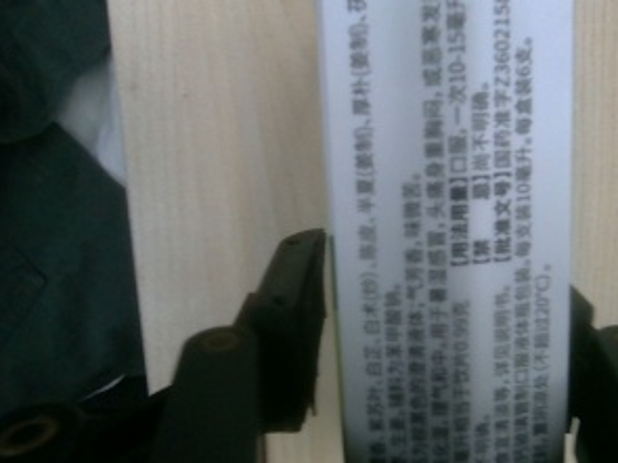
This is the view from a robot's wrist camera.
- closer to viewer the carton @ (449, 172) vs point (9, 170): The carton @ (449, 172).
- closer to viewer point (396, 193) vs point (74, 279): Point (396, 193).
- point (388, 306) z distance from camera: 0.073 m.
